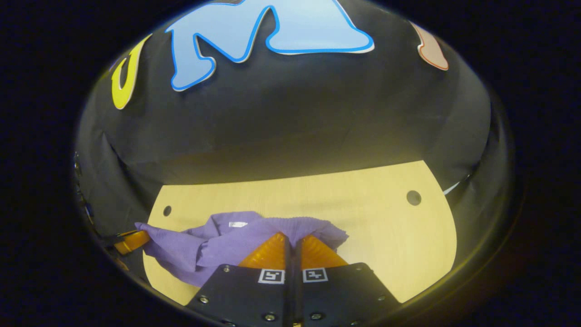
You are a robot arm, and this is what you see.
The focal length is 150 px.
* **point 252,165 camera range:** 39 cm.
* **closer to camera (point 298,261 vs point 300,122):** Point 298,261.
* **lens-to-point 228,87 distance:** 20 cm.
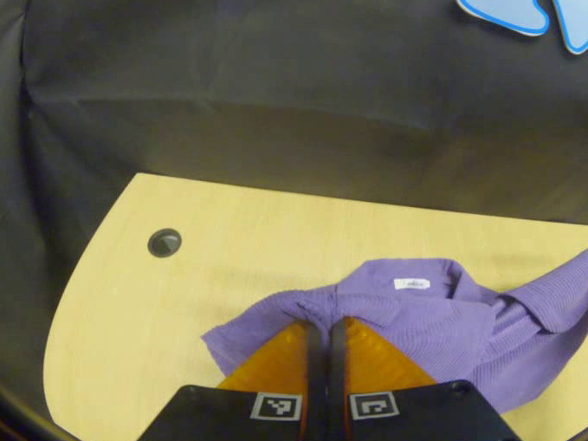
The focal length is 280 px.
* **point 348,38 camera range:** 26 cm.
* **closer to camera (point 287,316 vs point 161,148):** Point 287,316.
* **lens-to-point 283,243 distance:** 44 cm.
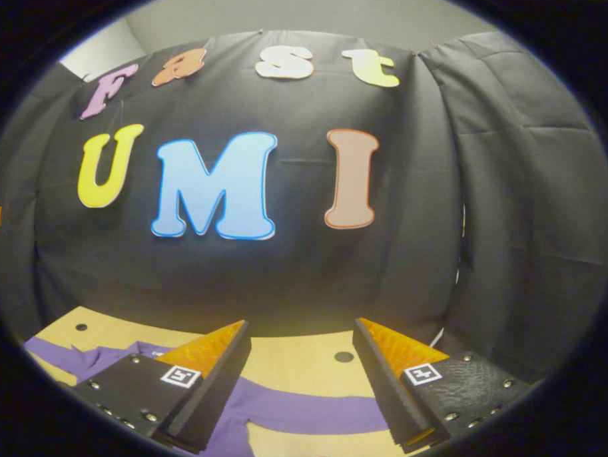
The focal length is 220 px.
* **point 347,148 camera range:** 58 cm.
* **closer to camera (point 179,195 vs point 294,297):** Point 179,195.
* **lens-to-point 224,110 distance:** 53 cm.
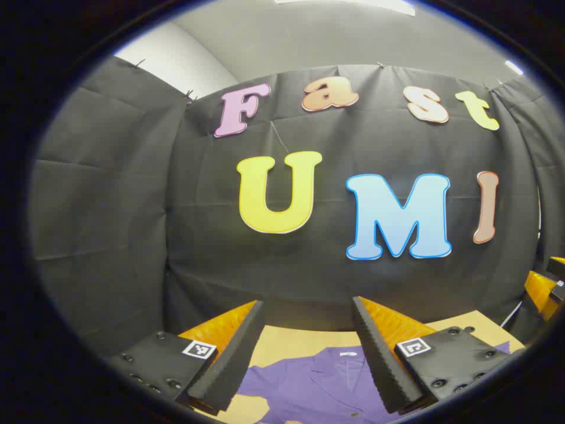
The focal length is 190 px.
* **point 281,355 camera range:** 47 cm.
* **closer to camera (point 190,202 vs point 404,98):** Point 404,98.
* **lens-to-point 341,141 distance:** 71 cm.
